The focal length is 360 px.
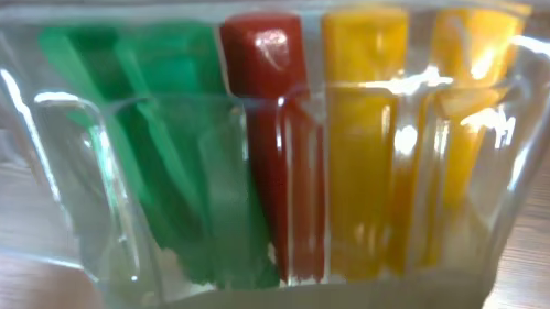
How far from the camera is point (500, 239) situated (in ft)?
0.93

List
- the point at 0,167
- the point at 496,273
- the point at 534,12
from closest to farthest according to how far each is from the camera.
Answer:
the point at 534,12 < the point at 496,273 < the point at 0,167

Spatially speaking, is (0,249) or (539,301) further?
(0,249)

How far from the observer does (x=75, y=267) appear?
13.17 inches

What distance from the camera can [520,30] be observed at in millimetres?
259

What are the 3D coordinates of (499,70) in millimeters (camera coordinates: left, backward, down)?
(-173, -265, -65)

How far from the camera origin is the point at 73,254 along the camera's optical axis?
0.33 meters

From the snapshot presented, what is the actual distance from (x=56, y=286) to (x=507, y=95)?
42.6 cm

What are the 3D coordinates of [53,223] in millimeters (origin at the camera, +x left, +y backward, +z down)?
(198, -329, 62)

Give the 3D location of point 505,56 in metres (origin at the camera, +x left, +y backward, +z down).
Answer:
(-0.176, -0.263, -0.075)

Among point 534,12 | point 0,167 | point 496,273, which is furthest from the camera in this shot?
point 0,167

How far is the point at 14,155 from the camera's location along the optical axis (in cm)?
32.0

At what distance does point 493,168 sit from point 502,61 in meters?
0.09

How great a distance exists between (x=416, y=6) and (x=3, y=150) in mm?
361

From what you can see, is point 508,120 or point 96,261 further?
point 96,261

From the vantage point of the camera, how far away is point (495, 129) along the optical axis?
10.79 inches

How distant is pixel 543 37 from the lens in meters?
0.26

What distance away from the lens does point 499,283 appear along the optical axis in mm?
289

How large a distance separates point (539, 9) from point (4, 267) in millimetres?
504

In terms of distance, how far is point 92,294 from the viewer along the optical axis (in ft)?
1.11

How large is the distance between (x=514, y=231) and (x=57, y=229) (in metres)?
0.39

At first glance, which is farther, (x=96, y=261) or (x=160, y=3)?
(x=96, y=261)

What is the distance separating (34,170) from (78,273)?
0.10m
